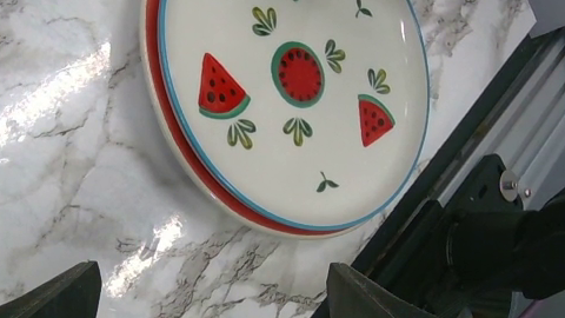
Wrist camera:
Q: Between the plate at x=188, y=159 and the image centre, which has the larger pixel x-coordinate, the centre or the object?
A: the centre
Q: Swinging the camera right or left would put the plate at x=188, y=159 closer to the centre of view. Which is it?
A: left
